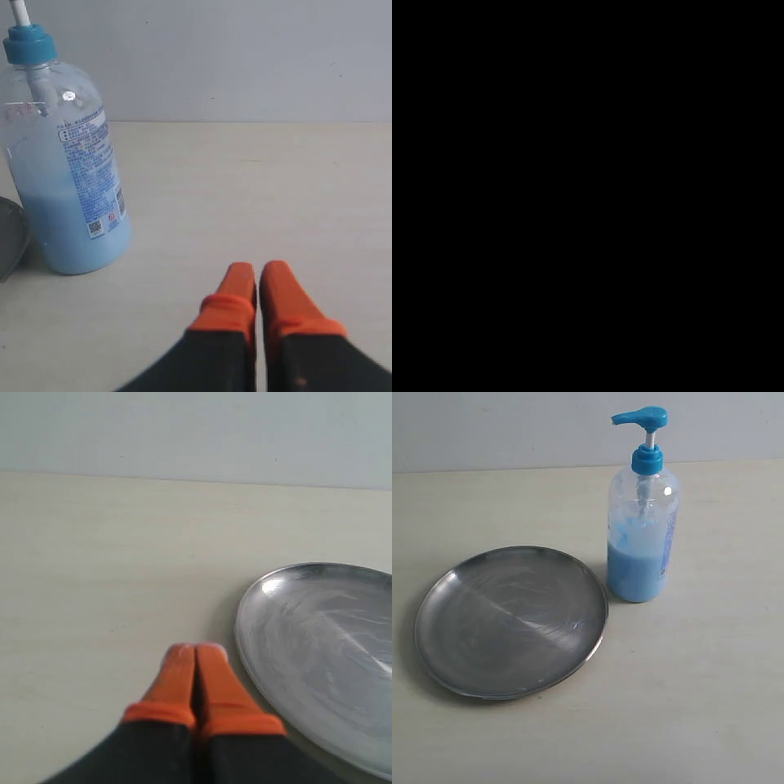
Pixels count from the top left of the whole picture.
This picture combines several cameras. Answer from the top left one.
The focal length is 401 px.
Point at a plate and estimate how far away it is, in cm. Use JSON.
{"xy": [6, 241], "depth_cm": 38.6}
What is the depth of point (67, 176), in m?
0.301
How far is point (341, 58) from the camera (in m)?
0.579
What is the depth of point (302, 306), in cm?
8.9
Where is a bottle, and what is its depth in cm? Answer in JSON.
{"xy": [67, 180], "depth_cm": 30.2}
